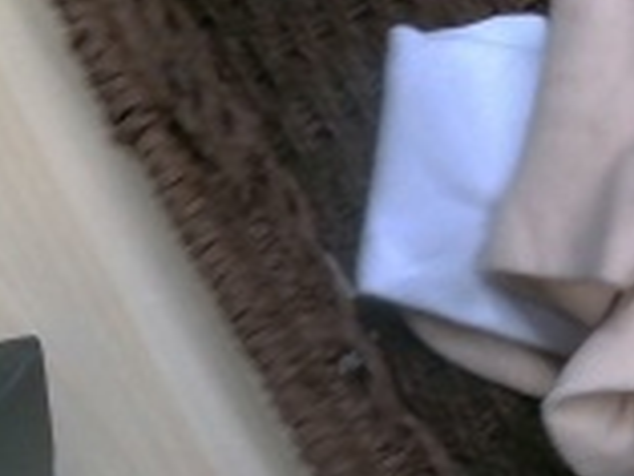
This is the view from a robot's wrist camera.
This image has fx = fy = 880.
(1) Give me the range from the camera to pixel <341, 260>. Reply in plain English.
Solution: Approximately 24.9 cm.
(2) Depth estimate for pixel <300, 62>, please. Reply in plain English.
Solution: Maybe 27.1 cm.
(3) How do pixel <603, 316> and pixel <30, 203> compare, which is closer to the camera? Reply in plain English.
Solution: That's pixel <603, 316>.
